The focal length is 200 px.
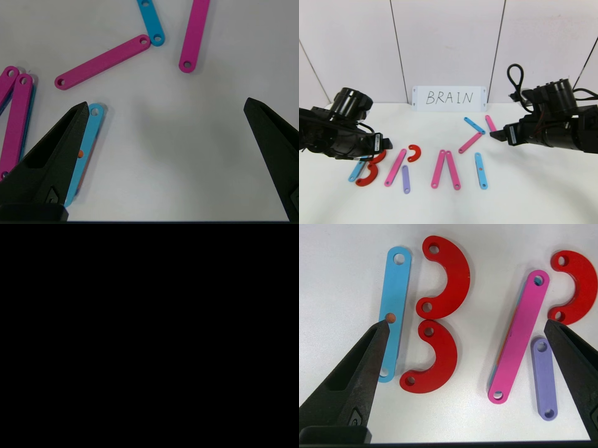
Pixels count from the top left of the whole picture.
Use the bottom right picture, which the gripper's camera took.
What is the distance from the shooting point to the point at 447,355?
0.617 ft

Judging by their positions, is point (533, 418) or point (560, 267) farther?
point (533, 418)

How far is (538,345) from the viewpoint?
19.5 cm

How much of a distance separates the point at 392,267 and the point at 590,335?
20.1 centimetres

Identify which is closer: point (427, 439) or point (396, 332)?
point (396, 332)

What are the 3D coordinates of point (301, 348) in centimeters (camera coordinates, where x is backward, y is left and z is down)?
(-19.1, 13.8, 1.2)

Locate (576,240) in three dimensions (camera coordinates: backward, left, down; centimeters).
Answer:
(-18.1, -11.9, -8.9)

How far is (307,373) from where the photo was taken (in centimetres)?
19.5

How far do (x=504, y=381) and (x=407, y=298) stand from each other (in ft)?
0.40

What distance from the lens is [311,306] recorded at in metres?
0.18

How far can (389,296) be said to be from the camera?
6.82 inches

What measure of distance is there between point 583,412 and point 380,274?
178 mm

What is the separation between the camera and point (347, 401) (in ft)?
0.23

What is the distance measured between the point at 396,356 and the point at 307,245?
0.12 m

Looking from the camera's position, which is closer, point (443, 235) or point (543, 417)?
point (443, 235)

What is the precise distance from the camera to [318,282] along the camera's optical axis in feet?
0.60

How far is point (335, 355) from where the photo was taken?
0.633 ft
